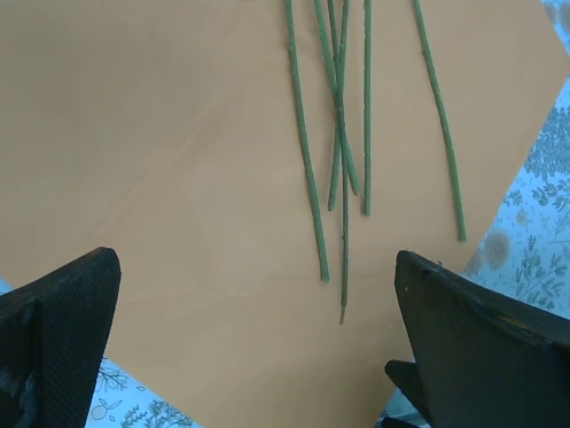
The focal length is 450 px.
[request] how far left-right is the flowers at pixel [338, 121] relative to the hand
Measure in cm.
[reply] For the flowers at pixel [338, 121]: 6.7 cm to the right.
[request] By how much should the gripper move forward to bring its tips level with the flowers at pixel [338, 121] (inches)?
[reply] Looks like 8.0 in.
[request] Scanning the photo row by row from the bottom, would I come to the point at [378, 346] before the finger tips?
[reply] Yes.
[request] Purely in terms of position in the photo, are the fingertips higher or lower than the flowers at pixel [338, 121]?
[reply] In the photo, the fingertips appear lower than the flowers at pixel [338, 121].
